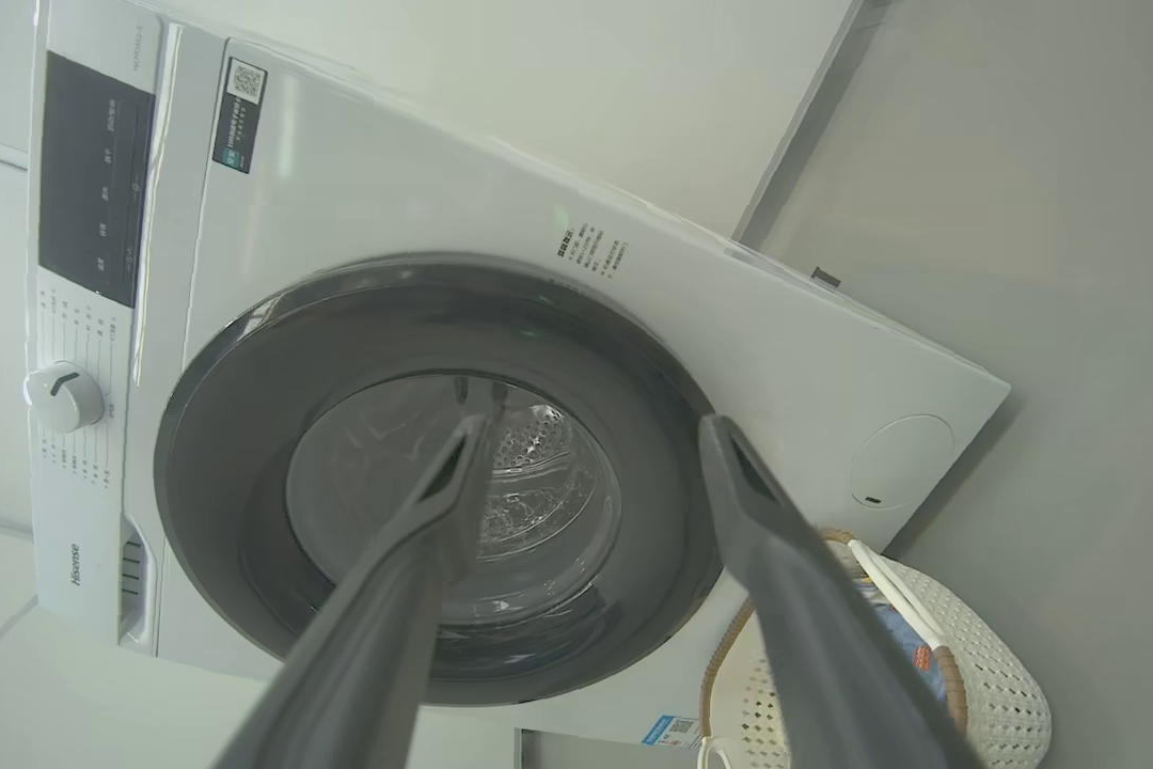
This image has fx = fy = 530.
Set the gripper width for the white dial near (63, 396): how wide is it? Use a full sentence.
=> For the white dial near (63, 396), the width is 5 cm.
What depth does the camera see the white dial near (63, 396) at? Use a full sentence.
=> The depth of the white dial near (63, 396) is 38 cm.
